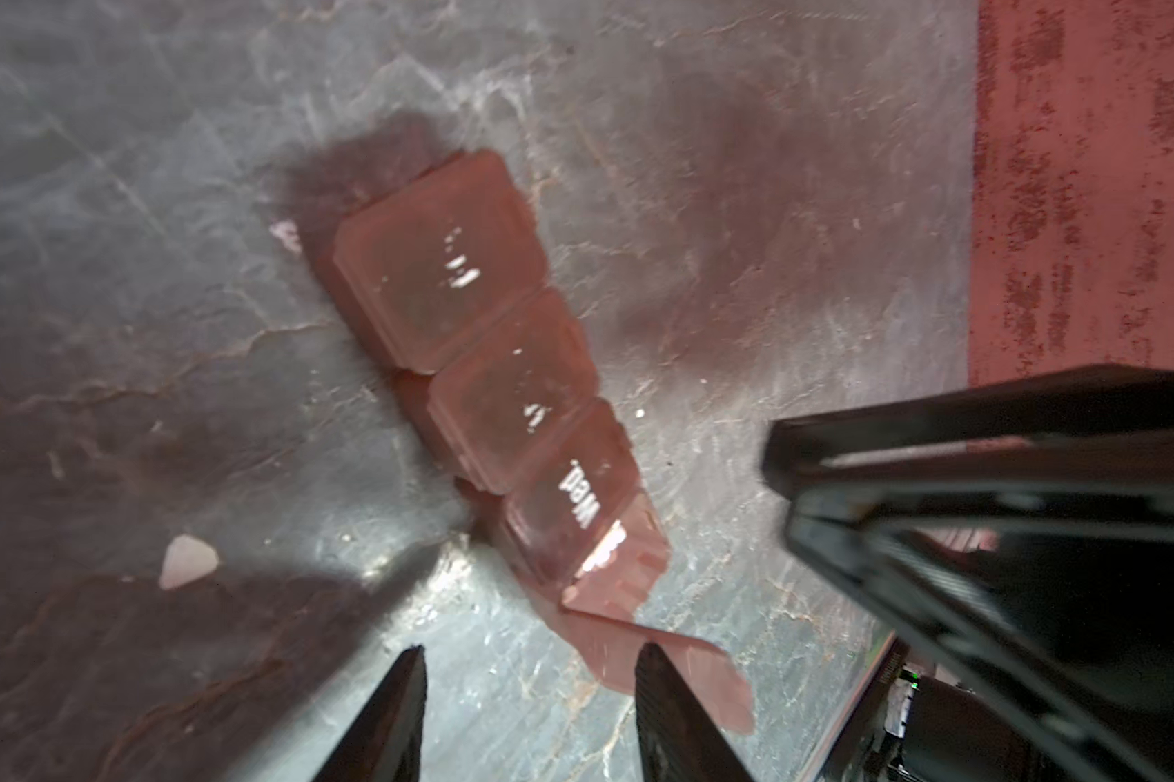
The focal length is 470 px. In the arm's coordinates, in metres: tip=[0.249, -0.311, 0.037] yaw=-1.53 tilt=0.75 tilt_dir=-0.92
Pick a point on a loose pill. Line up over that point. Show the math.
Loose pill: at (186, 560)
Going straight down, the gripper lands at: (453, 615)
Gap right in the picture ≈ -0.054 m
Gap up in the picture ≈ 0.026 m
Picture right, in the arm's axes = (cos(yaw), sin(yaw)) = (cos(-1.53), sin(-1.53)) = (0.041, -0.999)
Picture up, in the arm's axes = (-sin(yaw), cos(yaw)) = (0.999, 0.041)
Move = gap right * picture right + gap up * picture up = -0.054 * (0.041, -0.999) + 0.026 * (0.999, 0.041) = (0.024, 0.055) m
Goal = tip + move = (0.249, -0.311) + (0.024, 0.055) = (0.273, -0.256) m
Distance to move = sqrt(0.024^2 + 0.055^2) = 0.060 m
Already lined up (within 0.02 m)? 0.060 >= 0.02, so no
